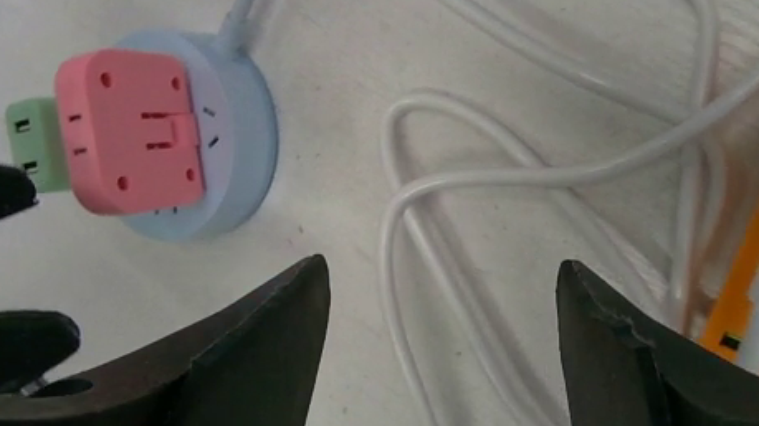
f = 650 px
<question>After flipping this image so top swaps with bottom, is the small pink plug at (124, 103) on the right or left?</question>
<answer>Left.</answer>
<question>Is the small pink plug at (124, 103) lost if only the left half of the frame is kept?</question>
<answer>No.</answer>
